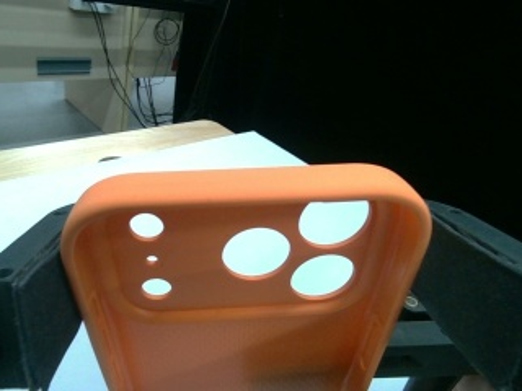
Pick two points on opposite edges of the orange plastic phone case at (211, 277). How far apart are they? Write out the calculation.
Actual span ≈ 7.4 cm
Endpoints: (69, 277), (413, 277)
Apparent span = 413 - 69 = 344 px
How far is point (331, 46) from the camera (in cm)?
126.2
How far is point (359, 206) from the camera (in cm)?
47.1
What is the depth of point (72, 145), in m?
0.478
